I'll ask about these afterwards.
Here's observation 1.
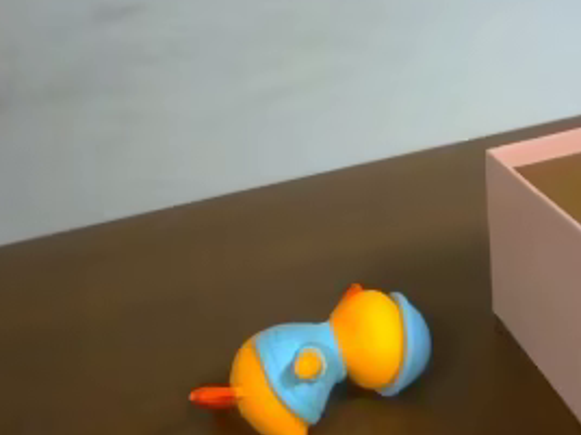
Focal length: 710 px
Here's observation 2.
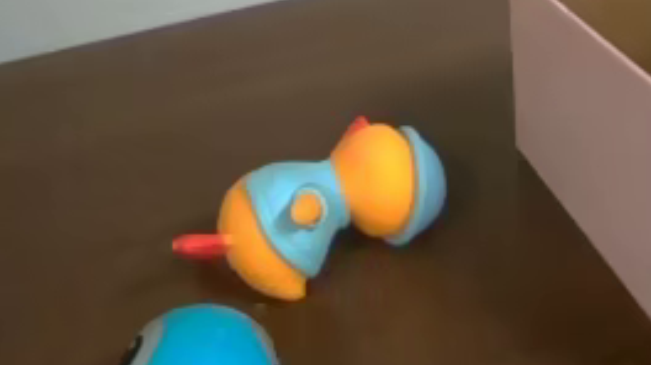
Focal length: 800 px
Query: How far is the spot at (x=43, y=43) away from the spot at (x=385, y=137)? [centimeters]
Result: 35.9 cm
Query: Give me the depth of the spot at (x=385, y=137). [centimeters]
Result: 35.9 cm
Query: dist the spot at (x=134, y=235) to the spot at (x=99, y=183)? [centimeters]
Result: 5.9 cm
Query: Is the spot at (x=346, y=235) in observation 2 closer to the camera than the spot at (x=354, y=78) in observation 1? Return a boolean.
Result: True
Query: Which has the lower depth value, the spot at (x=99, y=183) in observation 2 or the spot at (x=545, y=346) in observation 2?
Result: The spot at (x=545, y=346) in observation 2
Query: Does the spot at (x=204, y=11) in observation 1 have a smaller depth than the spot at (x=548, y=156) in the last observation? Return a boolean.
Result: False
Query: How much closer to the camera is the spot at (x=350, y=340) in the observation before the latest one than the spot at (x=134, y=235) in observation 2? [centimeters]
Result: 6.9 cm
